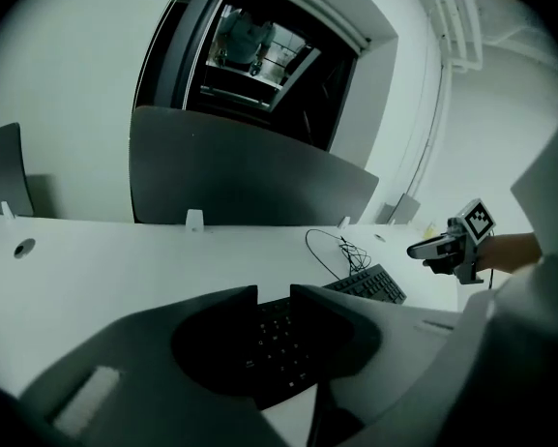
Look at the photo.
**Question:** what is distance of the spot at pixel (252, 229) to the camera
Use centimeters. Number only.
**Answer:** 40.2

**Question:** How much distance separates the camera from the spot at pixel (329, 273) in centimeters? Number only.
**Answer:** 34.3

**Question:** The spot at pixel (381, 223) from the spot at pixel (252, 229), distance in centimeters? Number only.
**Answer:** 118.6

**Question:** Let me know the depth of the spot at pixel (261, 287). Use centimeters. Number only.
**Answer:** 25.7

**Question:** How far back from the lens is the spot at pixel (381, 223) in centimeters? Number only.
**Answer:** 111.0

**Question:** Guess how far the spot at pixel (258, 228) is from the lens. Use centimeters. Number only.
**Answer:** 41.3

**Question:** How far away from the viewer does the spot at pixel (317, 216) sit in centimeters? Number only.
**Answer:** 49.7

**Question:** What's the depth to the spot at pixel (331, 174) in centimeters? Number only.
**Answer:** 41.1

